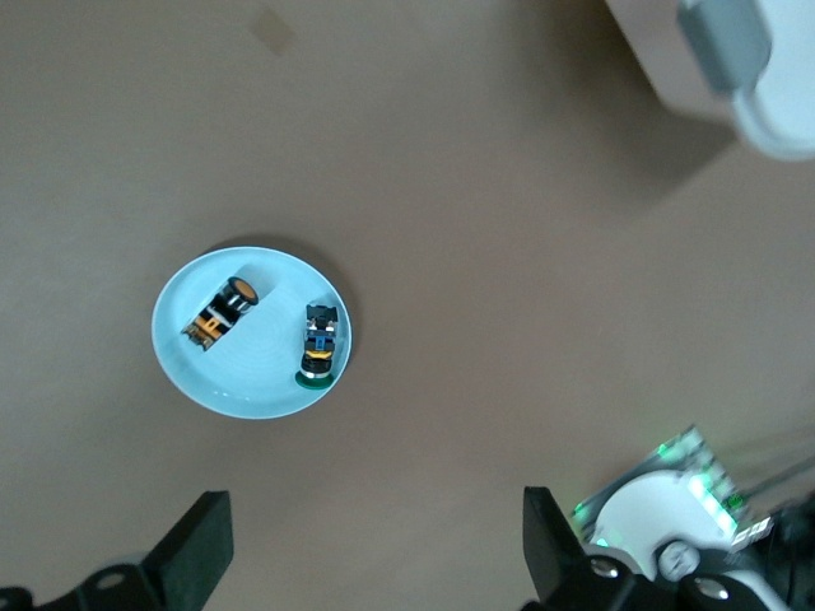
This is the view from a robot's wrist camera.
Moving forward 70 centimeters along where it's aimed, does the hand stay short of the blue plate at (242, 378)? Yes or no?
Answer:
No.
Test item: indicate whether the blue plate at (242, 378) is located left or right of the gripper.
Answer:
Left for the blue plate at (242, 378).
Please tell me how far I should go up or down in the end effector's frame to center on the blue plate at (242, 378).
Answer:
It's 3.8 centimeters down.
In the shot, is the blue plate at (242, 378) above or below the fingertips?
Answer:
The blue plate at (242, 378) appears above the fingertips in the shot.
